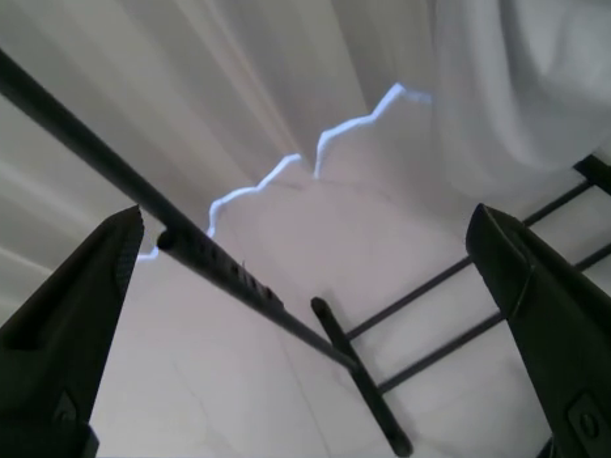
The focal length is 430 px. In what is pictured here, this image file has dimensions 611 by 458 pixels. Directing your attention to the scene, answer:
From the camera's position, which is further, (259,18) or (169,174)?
(169,174)

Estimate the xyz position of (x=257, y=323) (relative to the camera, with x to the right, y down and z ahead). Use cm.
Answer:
(-13.4, 25.8, 114.7)

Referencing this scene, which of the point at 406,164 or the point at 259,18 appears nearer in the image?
the point at 259,18

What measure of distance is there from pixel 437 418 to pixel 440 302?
0.25 m

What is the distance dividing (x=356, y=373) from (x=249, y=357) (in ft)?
0.99

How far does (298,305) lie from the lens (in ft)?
3.69

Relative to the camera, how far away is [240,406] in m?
1.06

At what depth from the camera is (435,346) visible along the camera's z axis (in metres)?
0.97

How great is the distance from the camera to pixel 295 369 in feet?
3.48

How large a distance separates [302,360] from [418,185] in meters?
0.56

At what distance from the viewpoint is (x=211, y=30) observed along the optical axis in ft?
3.02

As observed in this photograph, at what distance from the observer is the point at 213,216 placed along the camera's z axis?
134.3cm

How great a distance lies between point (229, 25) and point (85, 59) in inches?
12.40

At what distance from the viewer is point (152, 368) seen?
1188 mm

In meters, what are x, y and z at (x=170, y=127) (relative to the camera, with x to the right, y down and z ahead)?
(-0.347, -0.260, 1.062)

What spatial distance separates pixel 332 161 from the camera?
1.31m

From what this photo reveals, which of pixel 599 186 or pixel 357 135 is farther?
pixel 357 135

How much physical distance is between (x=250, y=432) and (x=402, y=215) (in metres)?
0.67

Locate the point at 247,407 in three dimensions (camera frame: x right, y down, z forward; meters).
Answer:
(-0.147, 0.450, 1.055)

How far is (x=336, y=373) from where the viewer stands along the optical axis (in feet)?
3.36

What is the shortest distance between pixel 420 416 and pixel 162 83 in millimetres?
939
